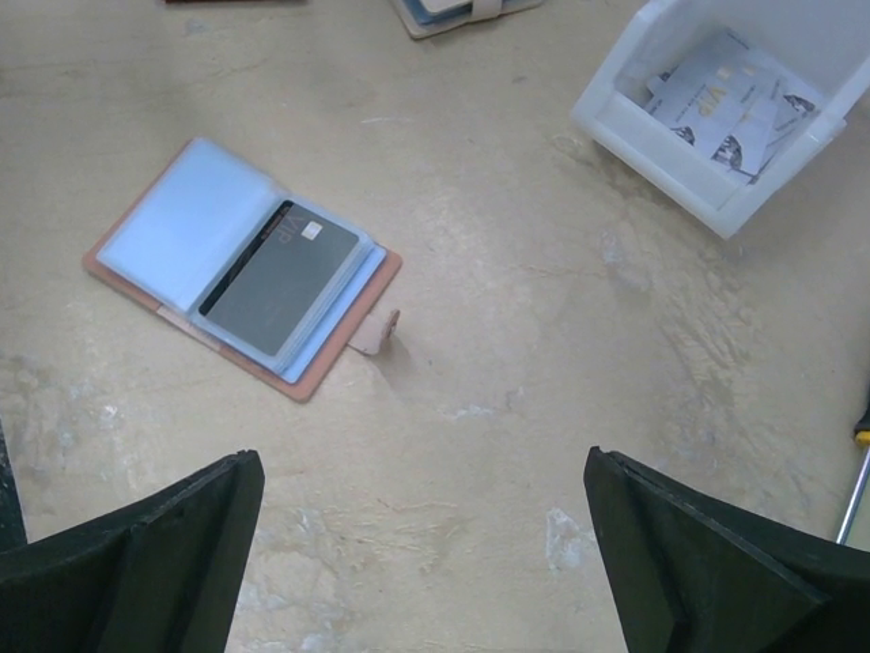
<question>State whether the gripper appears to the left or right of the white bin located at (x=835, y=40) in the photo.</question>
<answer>left</answer>
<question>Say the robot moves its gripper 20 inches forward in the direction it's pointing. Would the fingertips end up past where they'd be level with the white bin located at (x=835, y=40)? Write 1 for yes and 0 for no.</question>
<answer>1</answer>
